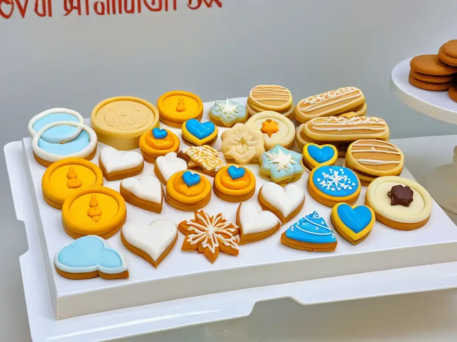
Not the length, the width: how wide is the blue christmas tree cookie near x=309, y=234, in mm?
About 54 millimeters

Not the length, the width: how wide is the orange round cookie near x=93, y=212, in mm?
About 65 millimeters

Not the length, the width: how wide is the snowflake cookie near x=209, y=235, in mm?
About 62 millimeters

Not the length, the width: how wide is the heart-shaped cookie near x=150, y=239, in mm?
About 55 millimeters

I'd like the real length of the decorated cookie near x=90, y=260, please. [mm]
About 68 millimeters

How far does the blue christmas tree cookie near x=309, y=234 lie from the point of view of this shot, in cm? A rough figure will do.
About 87 centimeters

